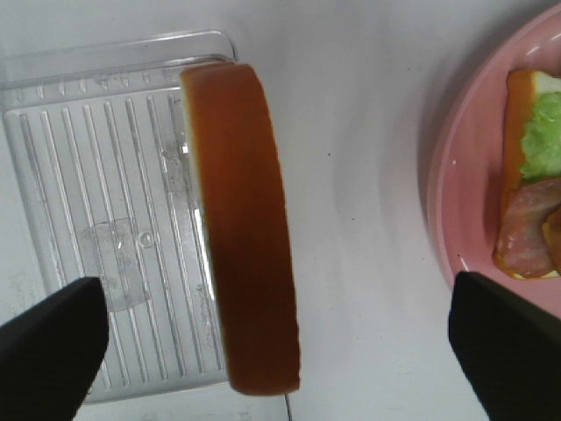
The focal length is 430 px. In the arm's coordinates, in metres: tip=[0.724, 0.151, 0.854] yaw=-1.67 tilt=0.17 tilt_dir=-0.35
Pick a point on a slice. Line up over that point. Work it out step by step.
Slice: at (250, 263)
Going straight down, the gripper lands at: (278, 305)
Offset right in the picture ≈ -0.009 m
Offset up in the picture ≈ 0.016 m
Picture right, in the arm's axes = (cos(yaw), sin(yaw)) = (cos(-1.67), sin(-1.67)) = (-0.099, -0.995)
Picture up, in the arm's axes = (-sin(yaw), cos(yaw)) = (0.995, -0.099)
Move = offset right * picture right + offset up * picture up = -0.009 * (-0.099, -0.995) + 0.016 * (0.995, -0.099) = (0.017, 0.007) m
Goal = tip + move = (0.724, 0.151) + (0.017, 0.007) = (0.741, 0.158) m
Length of the move = sqrt(0.017^2 + 0.007^2) = 0.018 m
Lined up before moving (within 0.02 m)? 0.018 < 0.02, so yes
